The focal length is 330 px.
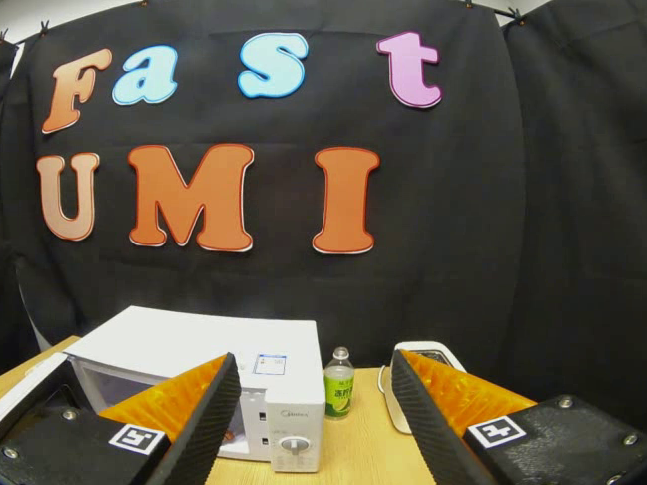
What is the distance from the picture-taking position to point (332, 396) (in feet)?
1.92

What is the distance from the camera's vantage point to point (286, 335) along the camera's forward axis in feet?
1.92

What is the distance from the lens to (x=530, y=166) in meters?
0.83

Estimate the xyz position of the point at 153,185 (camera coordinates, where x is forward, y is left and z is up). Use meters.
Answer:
(0.763, 0.461, 0.169)

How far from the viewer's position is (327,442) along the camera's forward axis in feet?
1.75

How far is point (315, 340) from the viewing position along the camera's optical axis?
0.57 m

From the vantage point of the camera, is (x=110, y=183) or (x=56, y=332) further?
(x=56, y=332)

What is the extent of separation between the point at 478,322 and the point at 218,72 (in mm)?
1147

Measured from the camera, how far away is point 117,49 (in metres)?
0.69

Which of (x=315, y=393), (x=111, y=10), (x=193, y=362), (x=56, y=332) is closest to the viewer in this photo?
(x=315, y=393)

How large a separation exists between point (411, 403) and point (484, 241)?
2.800 ft

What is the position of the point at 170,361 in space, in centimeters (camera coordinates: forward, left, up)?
(43.7, 24.0, -22.3)

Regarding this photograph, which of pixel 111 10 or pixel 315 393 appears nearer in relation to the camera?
pixel 315 393

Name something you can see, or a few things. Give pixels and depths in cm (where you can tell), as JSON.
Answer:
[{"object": "green bottle", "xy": [338, 384], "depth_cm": 57.9}, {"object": "table", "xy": [366, 467]}, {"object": "microwave", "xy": [267, 362], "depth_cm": 47.2}]

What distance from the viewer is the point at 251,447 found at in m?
0.40

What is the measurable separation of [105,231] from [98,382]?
0.57 meters

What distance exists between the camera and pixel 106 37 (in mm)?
670

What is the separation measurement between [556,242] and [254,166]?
0.89 meters
